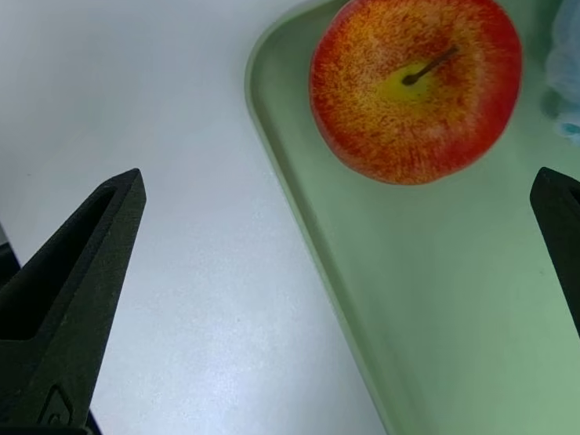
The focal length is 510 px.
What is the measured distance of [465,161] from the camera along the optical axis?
0.175 meters

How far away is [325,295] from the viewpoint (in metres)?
0.247

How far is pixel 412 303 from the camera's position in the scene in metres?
0.243

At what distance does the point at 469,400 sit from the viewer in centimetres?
24.6

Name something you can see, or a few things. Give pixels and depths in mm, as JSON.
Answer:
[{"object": "red-yellow apple", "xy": [414, 78], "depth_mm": 171}]

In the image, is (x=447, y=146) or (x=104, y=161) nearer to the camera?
(x=447, y=146)

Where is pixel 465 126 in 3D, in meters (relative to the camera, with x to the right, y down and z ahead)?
(0.059, -0.030, 0.168)

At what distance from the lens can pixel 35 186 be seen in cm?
25.3

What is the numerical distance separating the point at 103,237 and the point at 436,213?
0.577 ft

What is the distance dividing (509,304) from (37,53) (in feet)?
0.842

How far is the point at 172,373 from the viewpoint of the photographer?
10.19 inches

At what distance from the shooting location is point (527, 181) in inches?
9.12

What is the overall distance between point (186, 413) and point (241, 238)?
0.095 metres

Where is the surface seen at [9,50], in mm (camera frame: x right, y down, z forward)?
(-137, -82, 246)

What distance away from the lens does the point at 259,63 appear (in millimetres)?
237

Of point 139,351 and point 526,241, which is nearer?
point 526,241

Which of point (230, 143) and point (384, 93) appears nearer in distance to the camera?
point (384, 93)

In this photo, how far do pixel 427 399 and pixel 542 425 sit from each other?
5.6 centimetres
